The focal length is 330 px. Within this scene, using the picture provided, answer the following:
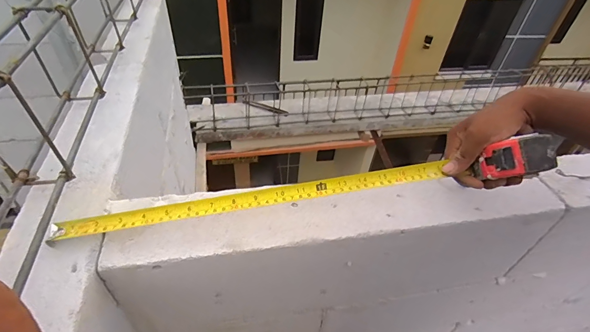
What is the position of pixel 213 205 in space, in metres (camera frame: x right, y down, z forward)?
(-0.093, 0.045, 0.379)

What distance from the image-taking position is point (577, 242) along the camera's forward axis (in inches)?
21.52

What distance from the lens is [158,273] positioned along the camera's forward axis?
36.9 centimetres

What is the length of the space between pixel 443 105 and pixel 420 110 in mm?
165

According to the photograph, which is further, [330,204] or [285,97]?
[285,97]

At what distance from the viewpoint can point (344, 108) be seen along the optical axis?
177.3cm

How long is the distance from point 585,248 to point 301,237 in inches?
20.92

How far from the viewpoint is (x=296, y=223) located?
15.93 inches

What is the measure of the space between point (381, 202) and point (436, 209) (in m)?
0.073

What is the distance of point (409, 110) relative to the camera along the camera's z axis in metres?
1.788

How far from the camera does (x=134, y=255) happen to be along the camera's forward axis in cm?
36.2

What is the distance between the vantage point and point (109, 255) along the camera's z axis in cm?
36.1

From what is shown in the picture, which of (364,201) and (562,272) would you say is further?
(562,272)

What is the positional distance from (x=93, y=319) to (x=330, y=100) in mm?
1544

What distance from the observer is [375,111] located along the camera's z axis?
5.771 ft

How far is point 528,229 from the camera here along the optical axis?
472 millimetres

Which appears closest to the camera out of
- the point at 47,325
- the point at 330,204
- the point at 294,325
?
the point at 47,325

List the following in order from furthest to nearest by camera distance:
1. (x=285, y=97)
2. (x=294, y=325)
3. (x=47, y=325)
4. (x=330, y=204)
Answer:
(x=285, y=97) > (x=294, y=325) > (x=330, y=204) > (x=47, y=325)

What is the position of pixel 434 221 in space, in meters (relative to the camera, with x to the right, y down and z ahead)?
(0.179, 0.072, 0.421)

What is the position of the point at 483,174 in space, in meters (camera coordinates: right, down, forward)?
(0.222, 0.010, 0.387)

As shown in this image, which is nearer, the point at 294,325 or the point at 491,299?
the point at 294,325

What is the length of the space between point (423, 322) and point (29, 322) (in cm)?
68.9

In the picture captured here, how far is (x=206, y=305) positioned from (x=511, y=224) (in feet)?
1.428
